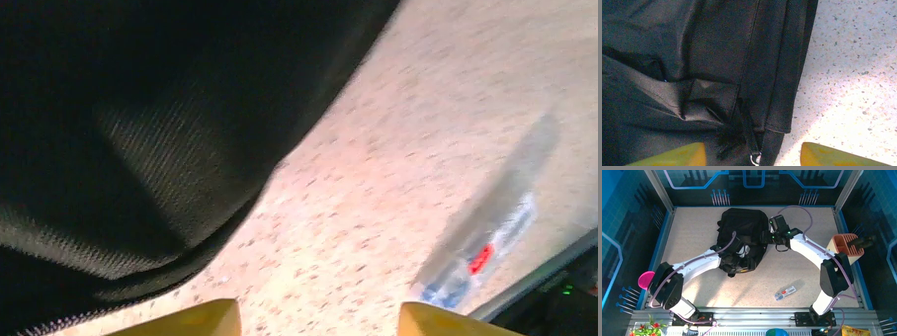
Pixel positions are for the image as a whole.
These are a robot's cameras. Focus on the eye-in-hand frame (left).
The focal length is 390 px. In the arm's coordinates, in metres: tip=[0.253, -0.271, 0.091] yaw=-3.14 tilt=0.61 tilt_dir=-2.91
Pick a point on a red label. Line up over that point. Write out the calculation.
Red label: at (480, 261)
Spot straight below the gripper: (202, 202)
Gap right in the picture: about 0.183 m
Gap up in the picture: about -0.080 m
Picture right, in the arm's axes = (cos(yaw), sin(yaw)) = (cos(-3.14), sin(-3.14)) = (-1.000, -0.002)
Picture up, in the arm's axes = (-sin(yaw), cos(yaw)) = (0.002, -1.000)
Move = gap right * picture right + gap up * picture up = 0.183 * (-1.000, -0.002) + (-0.080) * (0.002, -1.000) = (-0.183, 0.080) m
New position = tip + move = (0.253, -0.271) + (-0.183, 0.080) = (0.070, -0.191) m
Length of the move = sqrt((-0.183)^2 + 0.080^2) = 0.200 m
Lined up already (within 0.02 m)? 0.200 >= 0.02, so no
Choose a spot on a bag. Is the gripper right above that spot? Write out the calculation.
Bag: at (145, 92)
Spot straight below the gripper: (202, 202)
Gap right in the picture: about -0.020 m
Gap up in the picture: about 0.050 m
Picture right, in the arm's axes = (cos(yaw), sin(yaw)) = (cos(-3.14), sin(-3.14)) = (-1.000, -0.002)
Picture up, in the arm's axes = (-sin(yaw), cos(yaw)) = (0.002, -1.000)
Move = gap right * picture right + gap up * picture up = -0.020 * (-1.000, -0.002) + 0.050 * (0.002, -1.000) = (0.020, -0.050) m
New position = tip + move = (0.253, -0.271) + (0.020, -0.050) = (0.273, -0.321) m
Length of the move = sqrt(0.020^2 + (-0.050)^2) = 0.054 m
Lined up (within 0.02 m)? 0.054 >= 0.02, so no
